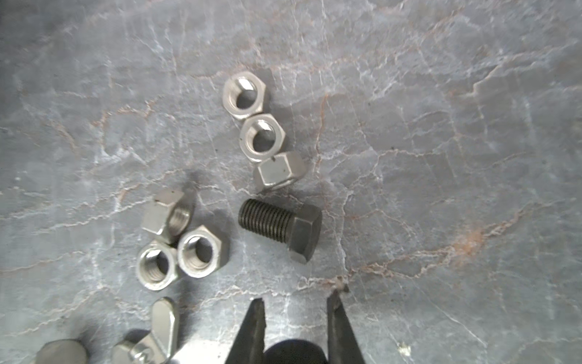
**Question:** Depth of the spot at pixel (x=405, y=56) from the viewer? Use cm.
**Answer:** 13 cm

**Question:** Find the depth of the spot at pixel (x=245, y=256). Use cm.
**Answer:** 14 cm

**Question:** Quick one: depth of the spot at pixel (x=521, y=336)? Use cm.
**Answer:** 12 cm

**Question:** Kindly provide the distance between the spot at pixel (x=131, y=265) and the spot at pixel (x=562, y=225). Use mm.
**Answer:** 229 mm

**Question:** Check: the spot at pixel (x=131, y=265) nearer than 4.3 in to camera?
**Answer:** nope

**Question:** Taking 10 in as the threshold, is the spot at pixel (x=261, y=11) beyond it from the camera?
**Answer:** nope

